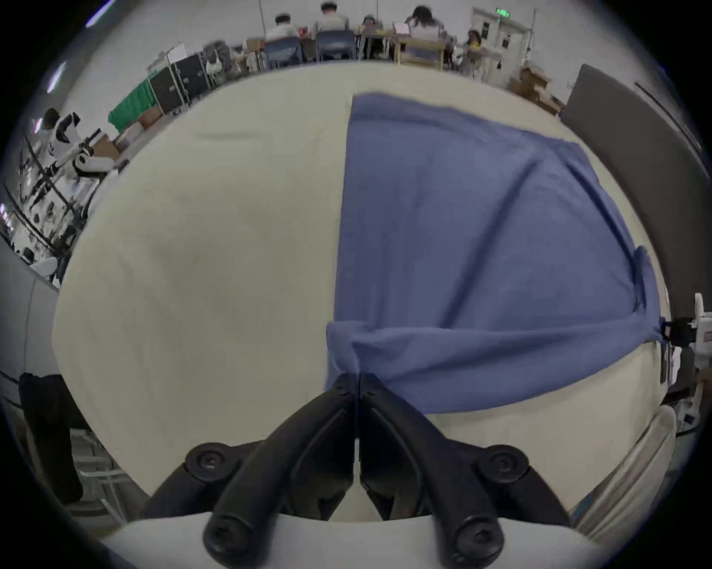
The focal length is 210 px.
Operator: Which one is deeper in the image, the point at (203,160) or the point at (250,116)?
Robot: the point at (250,116)
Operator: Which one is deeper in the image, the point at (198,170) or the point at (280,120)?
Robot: the point at (280,120)
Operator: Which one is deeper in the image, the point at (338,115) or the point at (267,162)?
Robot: the point at (338,115)
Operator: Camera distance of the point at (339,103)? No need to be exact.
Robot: 32 cm
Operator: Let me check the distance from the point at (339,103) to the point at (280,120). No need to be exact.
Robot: 13 cm
